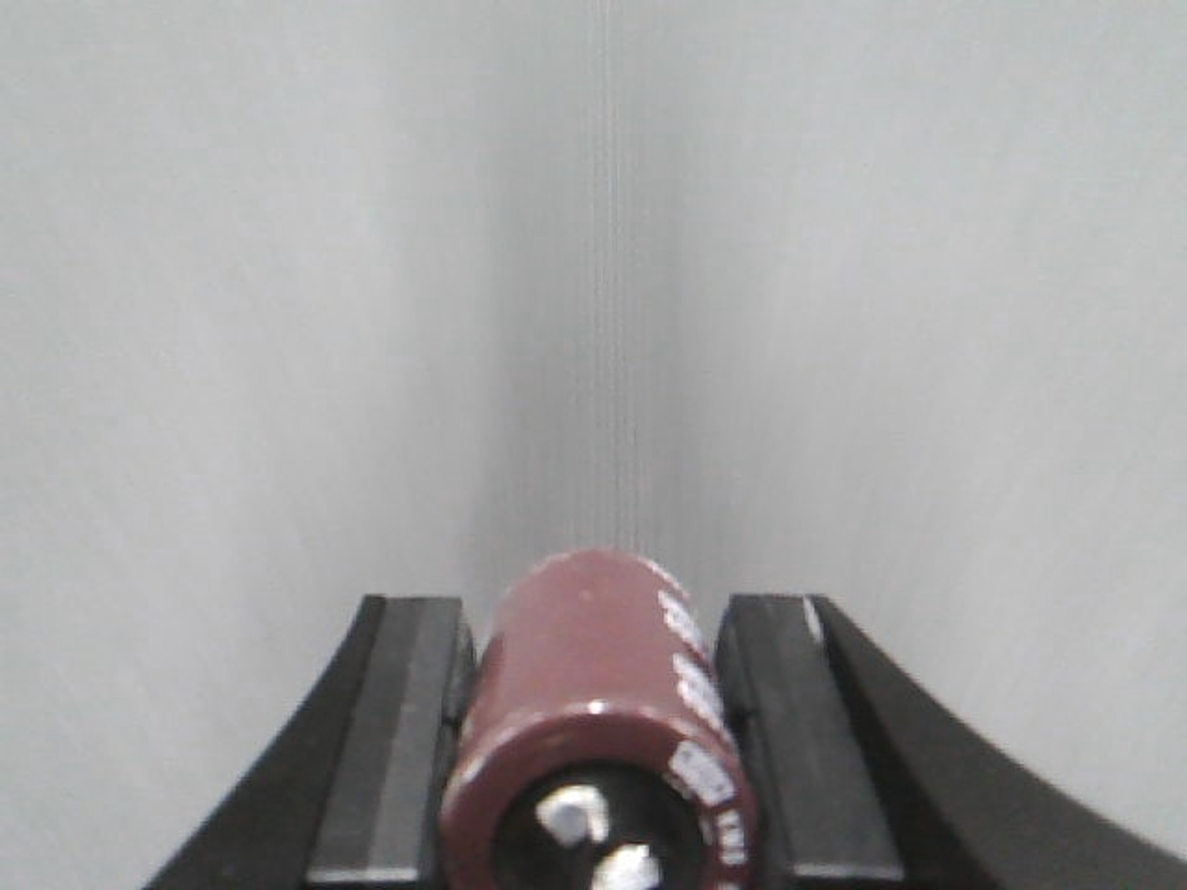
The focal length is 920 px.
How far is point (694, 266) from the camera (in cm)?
25.6
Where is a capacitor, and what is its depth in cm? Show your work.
Position in the image: (599, 779)
Edges: (466, 720), (722, 720)
Size in the image = 722 - 466 = 256 px
Real size ~ 2.5 cm
Depth = focal length * real size / size in the image = 920 * 2.5 / 256 = 9.0 cm
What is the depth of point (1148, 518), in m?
0.241
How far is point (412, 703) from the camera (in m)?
0.093
